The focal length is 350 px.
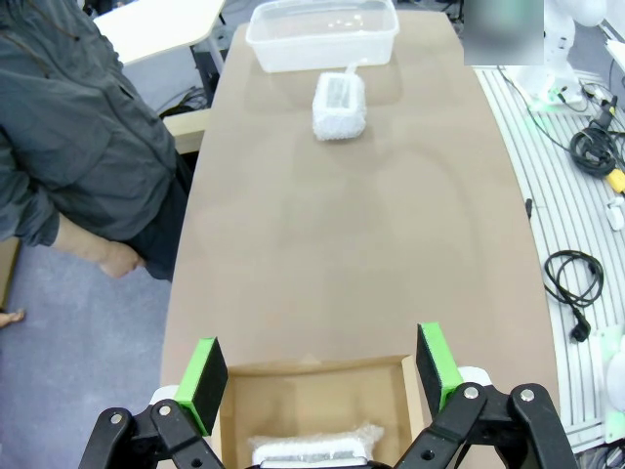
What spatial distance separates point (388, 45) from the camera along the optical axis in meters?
0.66

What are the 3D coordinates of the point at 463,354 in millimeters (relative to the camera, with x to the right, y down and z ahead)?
(208, 160, 452)

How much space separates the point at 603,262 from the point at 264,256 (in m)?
0.72

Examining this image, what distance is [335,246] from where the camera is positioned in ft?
1.80

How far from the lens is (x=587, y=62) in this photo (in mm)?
1896

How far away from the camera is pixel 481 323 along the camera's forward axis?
467mm

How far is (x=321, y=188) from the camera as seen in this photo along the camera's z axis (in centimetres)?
59.9

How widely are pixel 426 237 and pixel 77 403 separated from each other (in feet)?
5.90

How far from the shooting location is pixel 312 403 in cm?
45.0

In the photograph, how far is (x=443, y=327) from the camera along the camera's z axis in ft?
1.55

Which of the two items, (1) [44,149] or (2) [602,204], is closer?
(1) [44,149]

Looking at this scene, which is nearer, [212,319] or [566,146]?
[212,319]

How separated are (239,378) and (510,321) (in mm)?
404

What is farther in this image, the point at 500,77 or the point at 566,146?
the point at 500,77

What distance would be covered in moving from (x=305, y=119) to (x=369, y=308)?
391 millimetres

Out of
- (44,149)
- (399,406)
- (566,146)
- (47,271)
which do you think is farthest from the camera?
(47,271)

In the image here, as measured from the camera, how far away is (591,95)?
31.40 inches

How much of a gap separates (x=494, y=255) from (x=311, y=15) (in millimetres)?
710

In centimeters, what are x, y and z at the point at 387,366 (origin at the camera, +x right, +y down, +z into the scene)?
(9.9, 17.4, 46.1)

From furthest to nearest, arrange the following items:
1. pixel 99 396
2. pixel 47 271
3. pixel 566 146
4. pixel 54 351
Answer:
pixel 47 271
pixel 54 351
pixel 99 396
pixel 566 146

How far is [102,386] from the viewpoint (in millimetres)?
1398

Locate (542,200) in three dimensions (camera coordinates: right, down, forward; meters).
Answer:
(0.509, -0.088, 0.681)

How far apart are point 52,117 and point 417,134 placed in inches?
26.00
